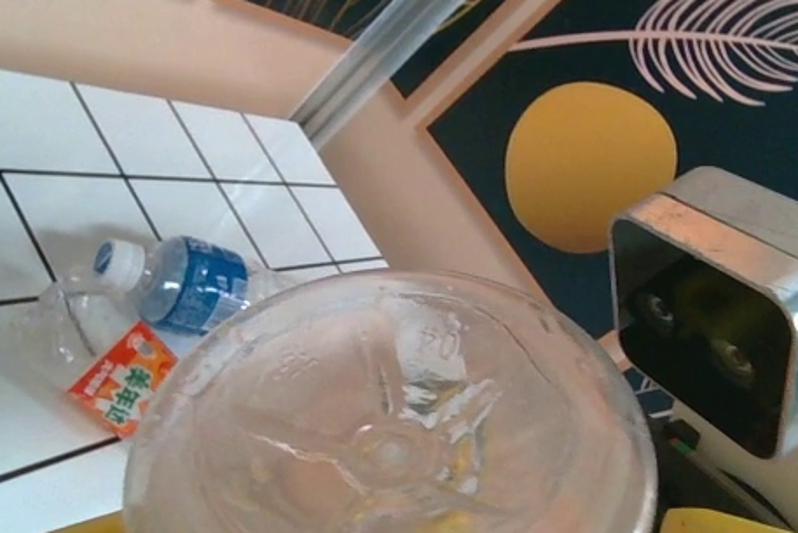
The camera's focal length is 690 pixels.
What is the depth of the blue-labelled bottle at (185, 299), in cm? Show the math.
Real size ≈ 6.2 cm
Endpoints: (175, 332), (205, 242)
Size in pixels = √((205 − 175)² + (332 − 242)²) = 95 px
Distance from the camera = focal length × real size / size in pixels = 690 × 6.2 / 95 = 45.0 cm
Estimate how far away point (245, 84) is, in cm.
72.7
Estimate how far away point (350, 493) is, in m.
0.07
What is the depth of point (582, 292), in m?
0.74
